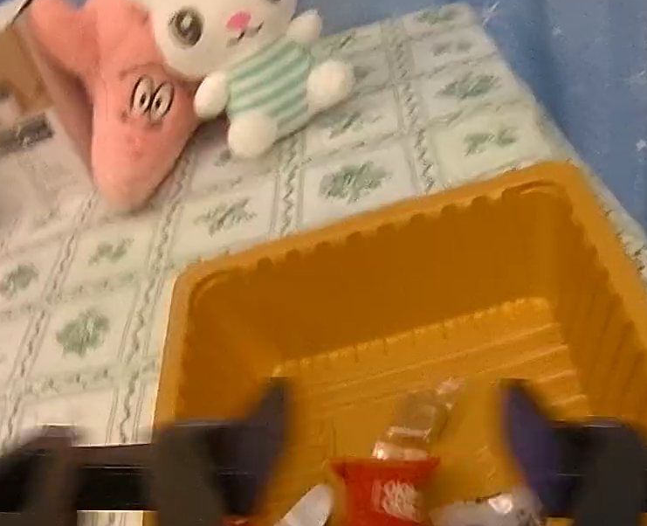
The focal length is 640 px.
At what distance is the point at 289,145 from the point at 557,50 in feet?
1.254

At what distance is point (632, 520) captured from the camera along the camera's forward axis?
65 mm

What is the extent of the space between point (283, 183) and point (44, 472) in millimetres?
415

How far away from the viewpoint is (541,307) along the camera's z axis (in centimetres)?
32.7

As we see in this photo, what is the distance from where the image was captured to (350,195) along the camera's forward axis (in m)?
0.449

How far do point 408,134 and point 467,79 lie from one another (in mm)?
84

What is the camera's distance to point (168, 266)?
17.94 inches

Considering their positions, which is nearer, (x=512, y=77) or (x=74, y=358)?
(x=74, y=358)

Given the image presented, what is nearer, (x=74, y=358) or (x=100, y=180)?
(x=74, y=358)

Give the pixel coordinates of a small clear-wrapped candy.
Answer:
(421, 419)

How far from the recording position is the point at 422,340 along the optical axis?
1.109ft

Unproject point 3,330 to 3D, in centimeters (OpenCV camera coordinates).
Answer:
(-25.4, 5.4, 47.2)

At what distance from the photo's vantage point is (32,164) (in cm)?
56.9

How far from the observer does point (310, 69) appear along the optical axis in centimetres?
51.1

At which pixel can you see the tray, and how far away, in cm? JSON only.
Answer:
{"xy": [609, 262], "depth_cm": 25.2}

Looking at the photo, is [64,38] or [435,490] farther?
[64,38]

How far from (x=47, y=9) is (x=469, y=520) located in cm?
50.8

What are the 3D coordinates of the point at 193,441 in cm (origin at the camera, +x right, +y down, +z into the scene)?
(-1.9, 2.6, 9.1)

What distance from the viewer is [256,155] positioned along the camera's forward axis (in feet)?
1.740
